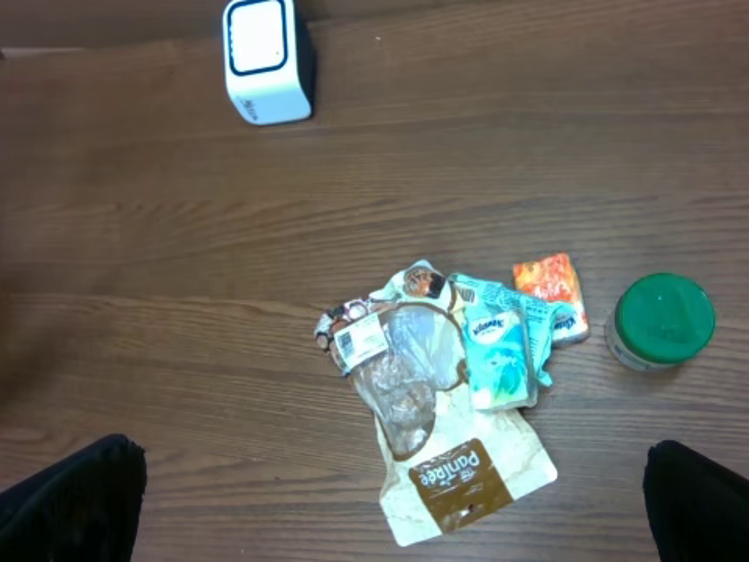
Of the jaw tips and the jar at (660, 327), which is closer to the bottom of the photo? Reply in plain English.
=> The jaw tips are closer to the bottom edge than the jar at (660, 327).
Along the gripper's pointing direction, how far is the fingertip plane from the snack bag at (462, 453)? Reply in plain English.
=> Around 9.8 in to go.
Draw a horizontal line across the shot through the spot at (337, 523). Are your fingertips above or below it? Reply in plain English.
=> The fingertips appear above the spot at (337, 523) in the shot.
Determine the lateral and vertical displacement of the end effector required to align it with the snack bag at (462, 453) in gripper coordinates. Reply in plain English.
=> You'd move 1.8 in to the right and 9.2 in down.
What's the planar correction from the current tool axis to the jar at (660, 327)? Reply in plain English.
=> The sideways and vertical offset from the gripper's axis to the jar at (660, 327) is 7.3 in to the right and 4.4 in down.
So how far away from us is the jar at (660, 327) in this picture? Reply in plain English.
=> 14.4 in or so.
